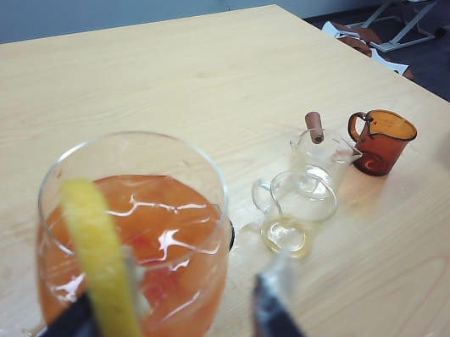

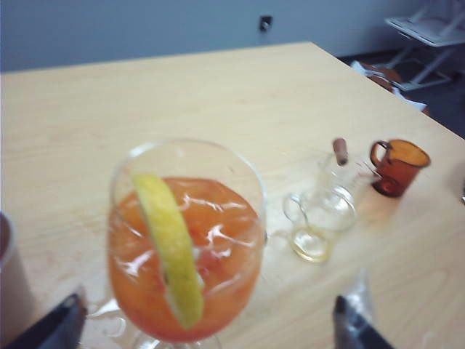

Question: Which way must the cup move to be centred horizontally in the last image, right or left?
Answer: left

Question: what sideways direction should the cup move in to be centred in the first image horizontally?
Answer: left

